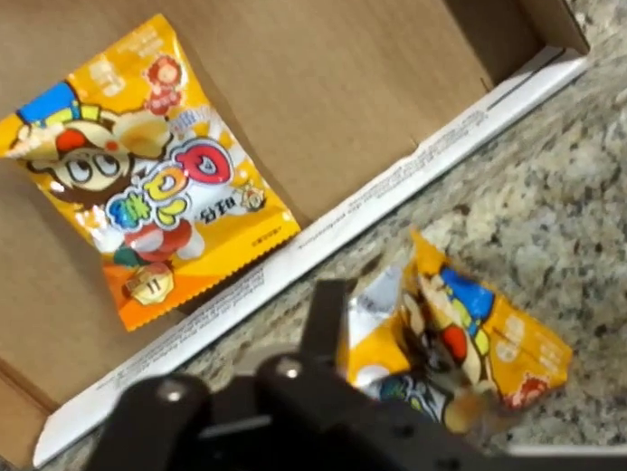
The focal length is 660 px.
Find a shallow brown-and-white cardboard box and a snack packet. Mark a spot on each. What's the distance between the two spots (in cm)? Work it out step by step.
Shallow brown-and-white cardboard box: at (381, 36), depth ~ 31.7 cm
Snack packet: at (124, 145), depth ~ 29.1 cm
Gap across the image ~ 12.5 cm
Depth gap = 31.7 - 29.1 = 2.6 cm
Straight-line distance = sqrt(gap across the image**2 + depth gap**2) = sqrt(12.5**2 + 2.6**2) = 12.8 cm
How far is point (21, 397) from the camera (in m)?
0.332
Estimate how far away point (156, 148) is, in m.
0.297
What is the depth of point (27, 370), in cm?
33.4
